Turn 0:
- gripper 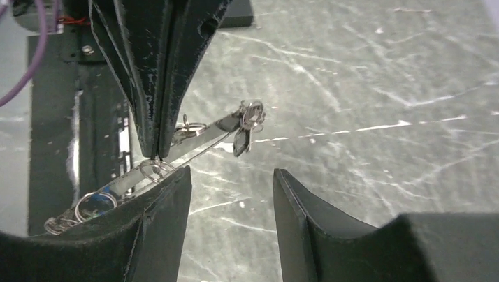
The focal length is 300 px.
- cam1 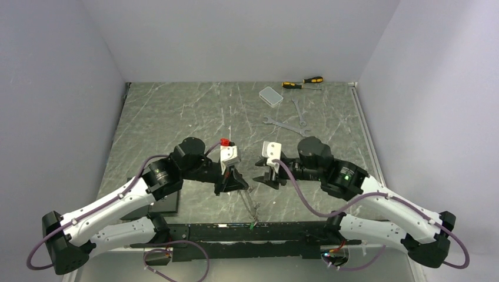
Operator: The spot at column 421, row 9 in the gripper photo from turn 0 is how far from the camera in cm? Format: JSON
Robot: {"answer_cm": 58.2}
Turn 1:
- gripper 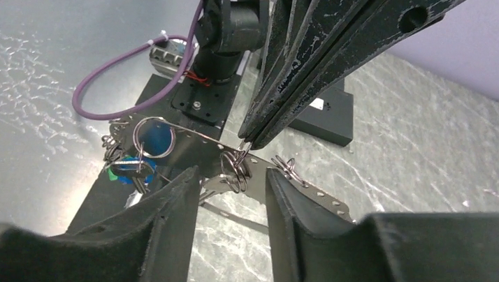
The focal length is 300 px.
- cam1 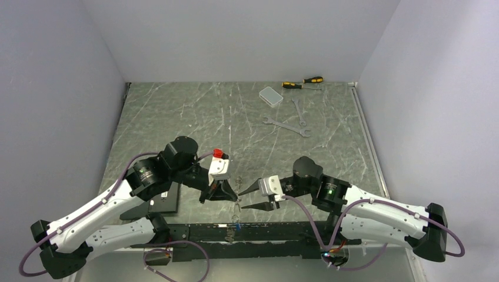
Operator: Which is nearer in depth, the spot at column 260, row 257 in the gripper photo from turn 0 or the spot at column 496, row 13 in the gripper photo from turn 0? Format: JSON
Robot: {"answer": "spot at column 260, row 257 in the gripper photo from turn 0"}
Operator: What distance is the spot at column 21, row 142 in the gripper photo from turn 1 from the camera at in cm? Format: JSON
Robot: {"answer_cm": 34.7}
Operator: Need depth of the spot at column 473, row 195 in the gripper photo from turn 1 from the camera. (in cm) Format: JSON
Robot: {"answer_cm": 53.7}
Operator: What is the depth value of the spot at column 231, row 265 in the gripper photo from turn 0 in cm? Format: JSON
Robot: {"answer_cm": 37.8}
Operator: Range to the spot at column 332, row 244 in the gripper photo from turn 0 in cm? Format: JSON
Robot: {"answer_cm": 5.3}
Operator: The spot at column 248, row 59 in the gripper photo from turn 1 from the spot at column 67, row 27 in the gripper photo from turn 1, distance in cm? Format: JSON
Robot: {"answer_cm": 28.9}
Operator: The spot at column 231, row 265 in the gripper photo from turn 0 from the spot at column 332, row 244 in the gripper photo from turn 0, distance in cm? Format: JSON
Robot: {"answer_cm": 35.5}
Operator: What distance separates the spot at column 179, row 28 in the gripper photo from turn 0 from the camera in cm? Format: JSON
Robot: {"answer_cm": 12.0}
